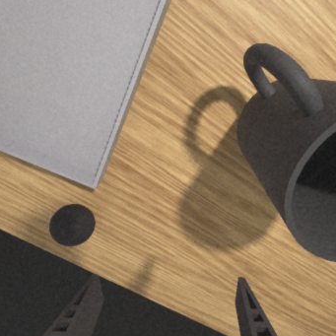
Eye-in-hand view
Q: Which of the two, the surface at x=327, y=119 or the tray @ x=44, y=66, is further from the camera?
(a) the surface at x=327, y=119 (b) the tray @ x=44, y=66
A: b
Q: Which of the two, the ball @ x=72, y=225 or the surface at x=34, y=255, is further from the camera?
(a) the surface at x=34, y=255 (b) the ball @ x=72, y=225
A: a
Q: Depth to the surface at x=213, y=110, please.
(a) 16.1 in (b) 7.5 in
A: b
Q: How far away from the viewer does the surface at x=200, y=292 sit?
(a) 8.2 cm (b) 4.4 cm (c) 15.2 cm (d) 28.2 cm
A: d
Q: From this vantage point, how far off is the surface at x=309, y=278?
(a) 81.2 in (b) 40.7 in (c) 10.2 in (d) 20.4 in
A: c
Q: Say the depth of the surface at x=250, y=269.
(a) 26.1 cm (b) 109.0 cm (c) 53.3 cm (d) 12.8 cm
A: a
